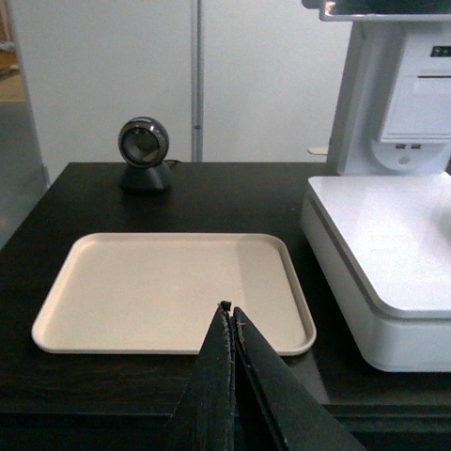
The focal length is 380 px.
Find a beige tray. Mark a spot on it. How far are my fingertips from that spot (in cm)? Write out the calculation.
Where the fingertips would meet: at (227, 319), depth ≈ 10.0 cm
Beige tray: at (132, 293), depth ≈ 47.0 cm
Forward = object depth - fingertip depth = 47.0 - 10.0 = 37.0 cm
Right of the fingertips ≈ -8.7 cm
Down from the fingertips ≈ 5.2 cm
Total distance = sqrt(forward^2 + right^2 + down^2) = sqrt(37.0^2 + (-8.7)^2 + 5.2^2) = 38.4 cm
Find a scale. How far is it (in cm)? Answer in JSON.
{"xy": [430, 49], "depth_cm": 50.1}
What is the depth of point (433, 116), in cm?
54.5
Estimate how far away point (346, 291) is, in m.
0.395
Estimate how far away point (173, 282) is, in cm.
48.7
